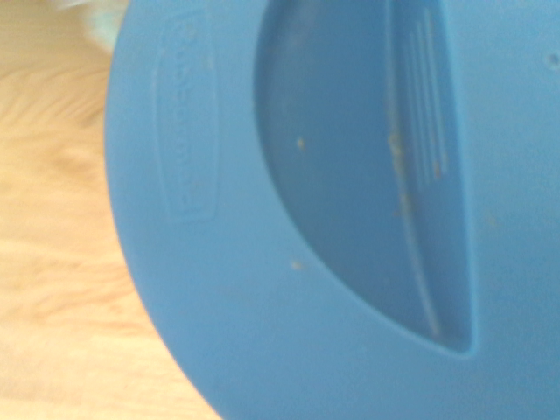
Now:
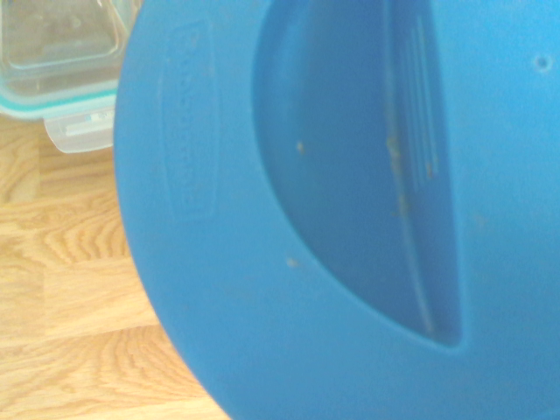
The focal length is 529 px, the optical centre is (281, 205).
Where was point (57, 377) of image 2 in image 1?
[100, 298]
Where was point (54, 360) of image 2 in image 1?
[100, 282]
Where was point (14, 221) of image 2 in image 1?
[86, 146]
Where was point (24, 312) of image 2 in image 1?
[81, 233]
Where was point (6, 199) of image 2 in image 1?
[82, 123]
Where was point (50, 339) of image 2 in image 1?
[100, 262]
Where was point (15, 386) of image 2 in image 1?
[59, 298]
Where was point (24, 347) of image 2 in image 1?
[74, 264]
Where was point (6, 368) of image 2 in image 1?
[54, 280]
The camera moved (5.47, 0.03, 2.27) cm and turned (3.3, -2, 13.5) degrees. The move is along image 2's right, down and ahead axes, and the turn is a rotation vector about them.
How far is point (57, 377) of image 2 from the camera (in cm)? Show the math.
Same point in image 1: (100, 298)
Lens distortion: small
Without the rotation = (100, 298) rotated by (-3.3, 2, -13.5) degrees = (148, 366)
Shift in x = 148 − 57 = 91 px
Pixels from centre = 148 − 281 = -133 px
Depth = (focal length × move right − pixels from centre × move ahead) / shift = (529 × 5.47 − (-133) × 2.27) / 91 = (2893.63 − (-301.91)) / 91 = 3195.54 / 91 = 35.1 cm
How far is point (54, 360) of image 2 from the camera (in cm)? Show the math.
Same point in image 1: (100, 282)
Lens distortion: small
Without the rotation = (100, 282) rotated by (-3.3, 2, -13.5) degrees = (145, 350)
Shift in x = 145 − 54 = 91 px
Pixels from centre = 145 − 281 = -136 px
Depth = (focal length × move right − pixels from centre × move ahead) / shift = (529 × 5.47 − (-136) × 2.27) / 91 = (2893.63 − (-308.72)) / 91 = 3202.35 / 91 = 35.2 cm
